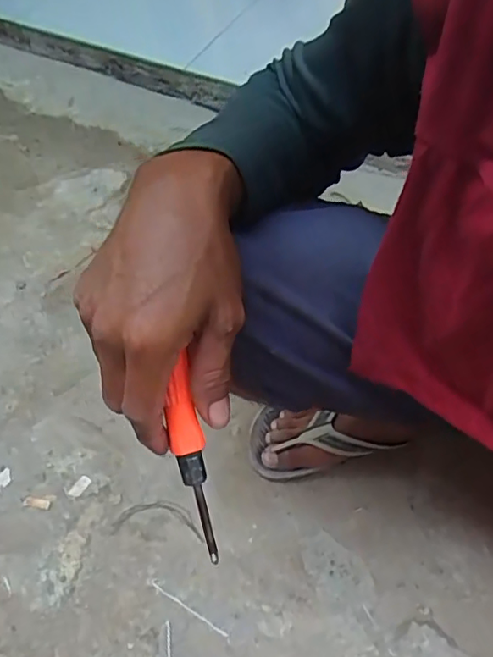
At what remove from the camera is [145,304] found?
27.3cm

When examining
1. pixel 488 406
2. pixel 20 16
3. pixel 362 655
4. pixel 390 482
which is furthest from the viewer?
pixel 20 16

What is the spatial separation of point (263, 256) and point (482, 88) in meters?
0.152

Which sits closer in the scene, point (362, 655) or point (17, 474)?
point (362, 655)

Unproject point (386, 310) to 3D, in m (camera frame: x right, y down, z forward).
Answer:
(0.090, -0.012, 0.353)

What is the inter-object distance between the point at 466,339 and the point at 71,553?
51.2cm

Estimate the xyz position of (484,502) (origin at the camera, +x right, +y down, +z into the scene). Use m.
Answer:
(0.292, 0.213, 0.665)

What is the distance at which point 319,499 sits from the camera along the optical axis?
660 mm

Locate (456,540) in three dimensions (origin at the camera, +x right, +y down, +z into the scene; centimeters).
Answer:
(24.3, 24.5, 63.0)

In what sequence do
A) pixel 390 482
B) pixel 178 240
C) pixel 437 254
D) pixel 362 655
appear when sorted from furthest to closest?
pixel 390 482
pixel 362 655
pixel 437 254
pixel 178 240

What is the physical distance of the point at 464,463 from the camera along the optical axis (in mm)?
691

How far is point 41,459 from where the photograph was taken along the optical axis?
0.698 meters

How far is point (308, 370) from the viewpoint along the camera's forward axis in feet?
1.260

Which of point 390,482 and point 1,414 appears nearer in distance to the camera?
point 390,482

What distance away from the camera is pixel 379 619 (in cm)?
58.7

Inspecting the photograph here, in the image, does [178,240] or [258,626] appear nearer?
[178,240]

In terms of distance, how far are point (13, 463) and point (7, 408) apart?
80 mm

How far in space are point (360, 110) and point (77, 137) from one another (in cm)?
80.9

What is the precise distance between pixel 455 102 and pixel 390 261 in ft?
0.316

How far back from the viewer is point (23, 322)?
2.684 ft

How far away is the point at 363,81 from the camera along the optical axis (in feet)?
1.065

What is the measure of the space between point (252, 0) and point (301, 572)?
92.6 centimetres

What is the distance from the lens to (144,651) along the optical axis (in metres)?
0.576
